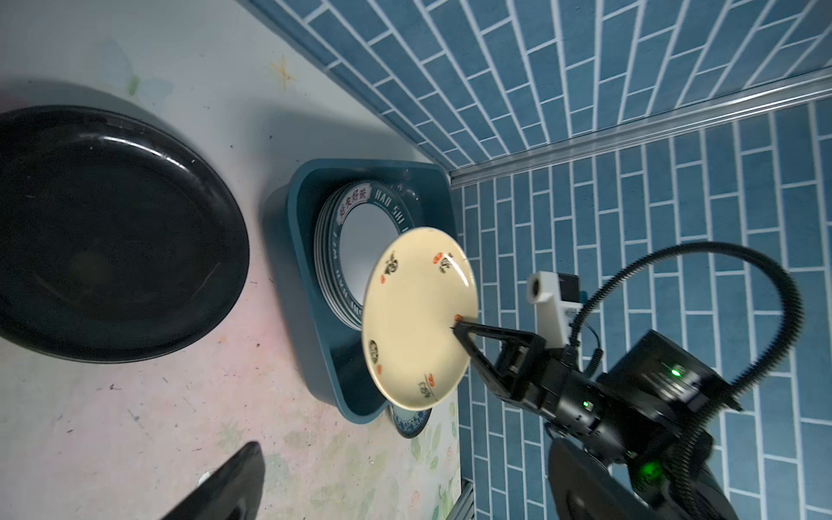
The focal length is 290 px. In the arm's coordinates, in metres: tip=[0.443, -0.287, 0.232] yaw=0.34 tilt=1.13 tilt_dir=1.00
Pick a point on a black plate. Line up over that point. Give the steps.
Black plate: pixel (125, 239)
Where the gripper would land: (137, 385)
Gap right in the picture ≈ -0.016 m
Gap up in the picture ≈ 0.093 m
Picture right, in the arm's axes = (cos(yaw), sin(yaw)) = (cos(0.34), sin(0.34)) = (0.943, 0.333)
Picture up, in the arm's axes = (-sin(yaw), cos(yaw)) = (-0.333, 0.943)
Move = gap right × picture right + gap up × picture up = -0.016 × (0.943, 0.333) + 0.093 × (-0.333, 0.943) = (-0.046, 0.082) m
Goal = tip + move = (0.443, -0.287) + (-0.046, 0.082) = (0.397, -0.205) m
Distance to move = √((-0.046)² + 0.082²) = 0.094 m
Lined up before moving (within 0.02 m)? 0.094 ≥ 0.02, so no
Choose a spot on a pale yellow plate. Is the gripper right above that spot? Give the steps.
Pale yellow plate: pixel (423, 287)
Where the gripper would land: (137, 385)
Gap right in the picture ≈ 0.162 m
Gap up in the picture ≈ 0.069 m
Picture right, in the arm's axes = (cos(yaw), sin(yaw)) = (cos(0.34), sin(0.34)) = (0.943, 0.333)
Picture up, in the arm's axes = (-sin(yaw), cos(yaw)) = (-0.333, 0.943)
Move = gap right × picture right + gap up × picture up = 0.162 × (0.943, 0.333) + 0.069 × (-0.333, 0.943) = (0.130, 0.119) m
Goal = tip + move = (0.443, -0.287) + (0.130, 0.119) = (0.573, -0.168) m
Distance to move = √(0.130² + 0.119²) = 0.176 m
Lined up (within 0.02 m)? 0.176 ≥ 0.02, so no
